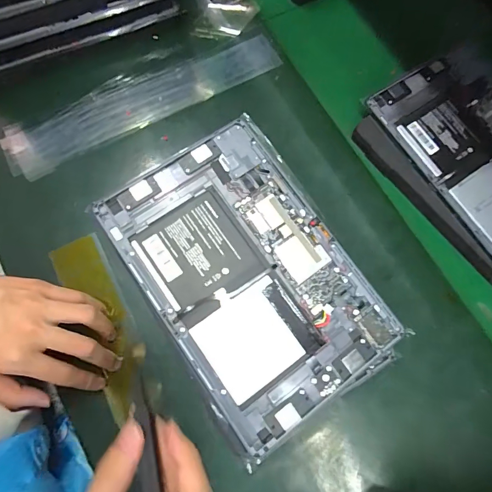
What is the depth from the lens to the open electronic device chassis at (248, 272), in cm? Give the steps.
Opposite edges: (170, 157), (326, 401)
True size parallel to the image plane ≈ 26.1 cm
Size in pixels = √((326 − 170)² + (401 − 157)²) = 290 px
Focal length ≈ 370 px
Depth = focal length × true size / size in pixels = 370 × 26.1 / 290 = 33.3 cm
